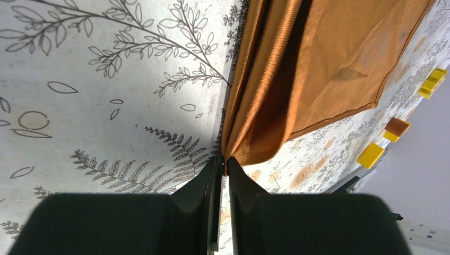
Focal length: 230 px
The Euclidean distance from the gripper fingertips to the yellow block at <372, 153> is 43.6 centimetres.
